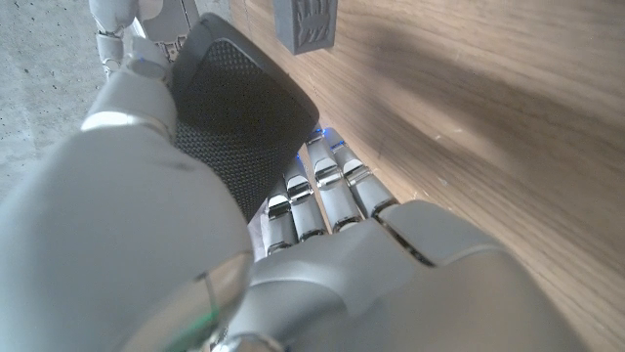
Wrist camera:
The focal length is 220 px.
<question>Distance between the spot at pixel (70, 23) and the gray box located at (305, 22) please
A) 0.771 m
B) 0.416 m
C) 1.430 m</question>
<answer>A</answer>
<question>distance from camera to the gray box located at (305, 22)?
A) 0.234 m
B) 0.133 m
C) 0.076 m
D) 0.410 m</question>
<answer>A</answer>
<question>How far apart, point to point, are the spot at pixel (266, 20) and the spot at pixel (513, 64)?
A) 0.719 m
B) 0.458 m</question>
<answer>B</answer>
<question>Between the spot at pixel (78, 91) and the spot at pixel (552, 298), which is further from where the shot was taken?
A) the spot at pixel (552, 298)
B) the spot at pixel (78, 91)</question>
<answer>B</answer>
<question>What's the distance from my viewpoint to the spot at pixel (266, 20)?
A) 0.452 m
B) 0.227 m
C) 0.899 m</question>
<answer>A</answer>
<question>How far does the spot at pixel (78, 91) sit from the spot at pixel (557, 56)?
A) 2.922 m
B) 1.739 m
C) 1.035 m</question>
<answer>C</answer>
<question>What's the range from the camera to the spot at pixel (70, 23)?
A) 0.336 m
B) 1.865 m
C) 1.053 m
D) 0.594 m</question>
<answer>D</answer>
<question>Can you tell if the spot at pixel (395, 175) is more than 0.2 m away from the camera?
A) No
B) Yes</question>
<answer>B</answer>
